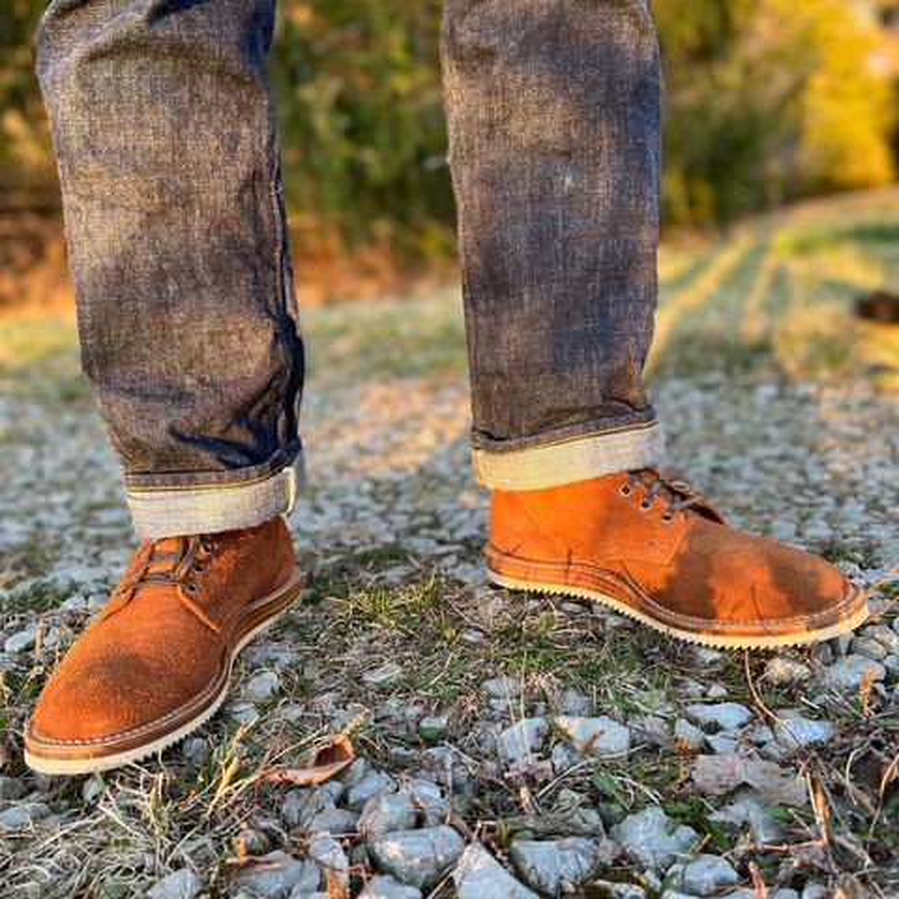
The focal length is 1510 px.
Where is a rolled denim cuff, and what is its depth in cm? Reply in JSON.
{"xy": [570, 457], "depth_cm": 112.8}
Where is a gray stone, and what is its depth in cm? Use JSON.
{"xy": [416, 853], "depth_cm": 91.6}
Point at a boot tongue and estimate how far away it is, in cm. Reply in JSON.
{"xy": [678, 491], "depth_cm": 115.5}
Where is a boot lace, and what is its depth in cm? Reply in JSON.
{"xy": [169, 572], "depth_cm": 108.7}
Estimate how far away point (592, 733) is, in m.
1.005
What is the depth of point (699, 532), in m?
1.126
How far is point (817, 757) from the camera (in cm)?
97.6
